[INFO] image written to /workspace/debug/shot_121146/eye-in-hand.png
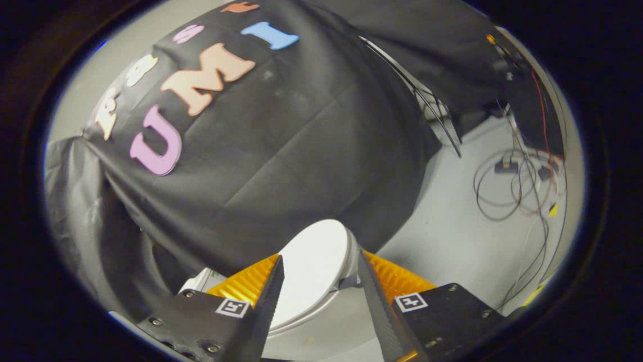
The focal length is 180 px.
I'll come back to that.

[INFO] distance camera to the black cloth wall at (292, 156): 28.7 in
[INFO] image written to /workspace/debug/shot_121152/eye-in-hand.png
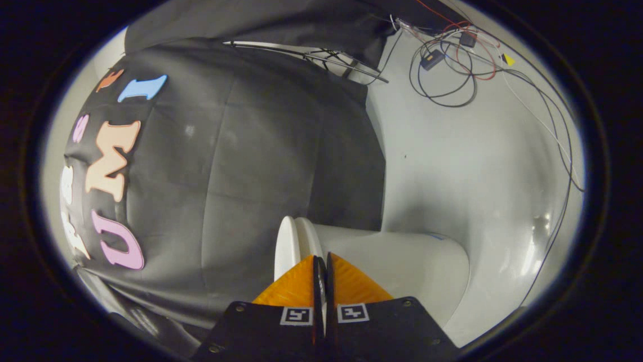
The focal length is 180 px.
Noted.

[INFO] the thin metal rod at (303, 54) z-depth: 28.1 in
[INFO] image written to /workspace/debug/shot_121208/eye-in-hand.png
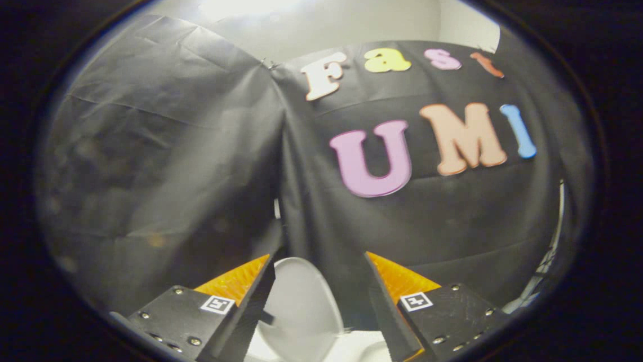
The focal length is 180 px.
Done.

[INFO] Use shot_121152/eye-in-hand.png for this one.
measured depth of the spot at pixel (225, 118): 23.1 in
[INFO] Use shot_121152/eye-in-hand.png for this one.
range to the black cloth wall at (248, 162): 24.2 in
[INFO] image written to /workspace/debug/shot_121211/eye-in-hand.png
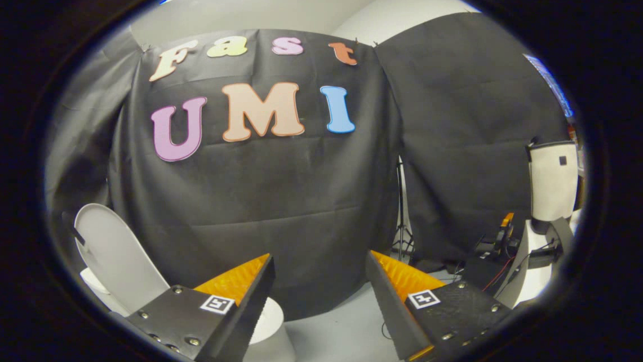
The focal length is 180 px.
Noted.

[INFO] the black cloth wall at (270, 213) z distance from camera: 30.0 in
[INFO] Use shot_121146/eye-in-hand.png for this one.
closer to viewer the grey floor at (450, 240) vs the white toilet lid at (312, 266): The white toilet lid
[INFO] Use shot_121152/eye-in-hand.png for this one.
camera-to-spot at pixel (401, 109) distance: 26.2 in
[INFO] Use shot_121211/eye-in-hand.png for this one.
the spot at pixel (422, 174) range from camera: 36.5 in
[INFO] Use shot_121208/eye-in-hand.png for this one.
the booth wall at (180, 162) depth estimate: 16.0 in
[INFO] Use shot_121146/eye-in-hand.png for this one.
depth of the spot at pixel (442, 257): 20.2 in
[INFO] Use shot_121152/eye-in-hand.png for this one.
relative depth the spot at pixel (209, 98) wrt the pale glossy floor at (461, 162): 6.7 in
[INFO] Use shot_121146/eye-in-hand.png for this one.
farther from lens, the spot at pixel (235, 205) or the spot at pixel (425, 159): The spot at pixel (425, 159)
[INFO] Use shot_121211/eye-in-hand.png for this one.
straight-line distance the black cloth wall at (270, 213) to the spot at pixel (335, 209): 11.8 in
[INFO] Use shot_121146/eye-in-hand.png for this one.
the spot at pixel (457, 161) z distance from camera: 32.5 in
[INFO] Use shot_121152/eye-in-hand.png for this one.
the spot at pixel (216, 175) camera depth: 22.8 in
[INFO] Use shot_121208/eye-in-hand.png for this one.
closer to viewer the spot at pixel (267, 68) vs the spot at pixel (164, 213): The spot at pixel (164, 213)
